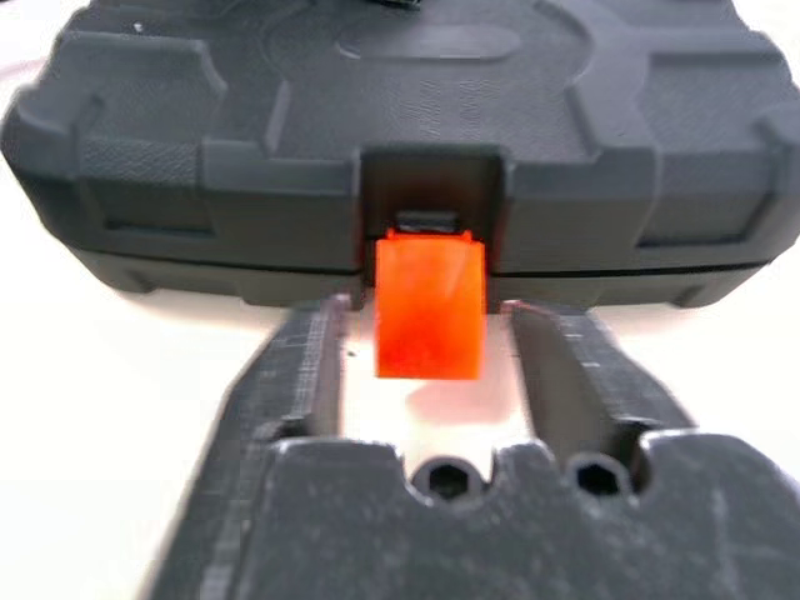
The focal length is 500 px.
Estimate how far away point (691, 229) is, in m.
0.13
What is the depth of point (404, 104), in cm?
12.8
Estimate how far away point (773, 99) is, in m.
0.13
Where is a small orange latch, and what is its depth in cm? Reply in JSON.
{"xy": [429, 275], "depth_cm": 11.8}
